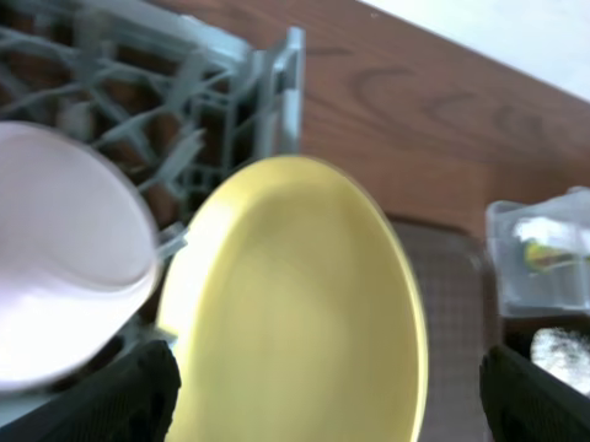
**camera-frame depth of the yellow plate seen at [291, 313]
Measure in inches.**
Roughly 8.3 in.

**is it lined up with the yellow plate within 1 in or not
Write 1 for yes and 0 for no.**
0

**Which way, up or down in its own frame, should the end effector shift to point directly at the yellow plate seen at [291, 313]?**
Down.

